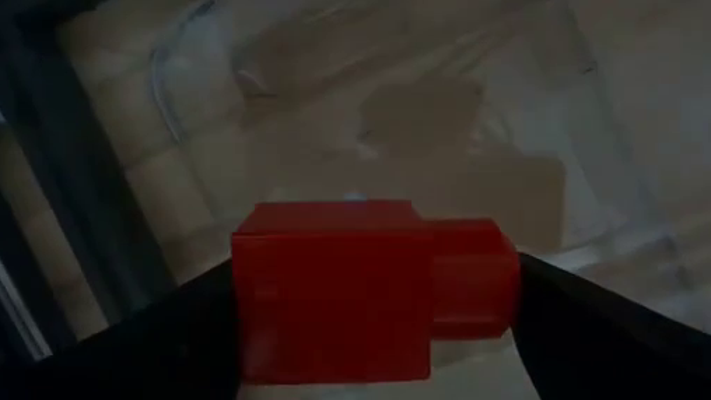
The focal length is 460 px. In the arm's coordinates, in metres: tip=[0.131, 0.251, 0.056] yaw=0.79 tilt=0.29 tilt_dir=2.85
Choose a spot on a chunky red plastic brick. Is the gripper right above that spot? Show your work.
Chunky red plastic brick: at (372, 291)
Spot straight below the gripper: (389, 276)
Gap right in the image ≈ -0.002 m
Gap up in the image ≈ 0.004 m
Image right, in the arm's axes = (cos(yaw), sin(yaw)) = (cos(0.79), sin(0.79)) = (0.704, 0.710)
Image up, in the arm's axes = (-sin(yaw), cos(yaw)) = (-0.710, 0.704)
Move = gap right · image right + gap up · image up = -0.002 · (0.704, 0.710) + 0.004 · (-0.710, 0.704) = (-0.004, 0.001) m
Goal = tip + move = (0.131, 0.251) + (-0.004, 0.001) = (0.127, 0.252) m
Distance to move = √((-0.004)² + 0.001²) = 0.004 m
Lined up (within 0.02 m)? 0.004 < 0.02, so yes
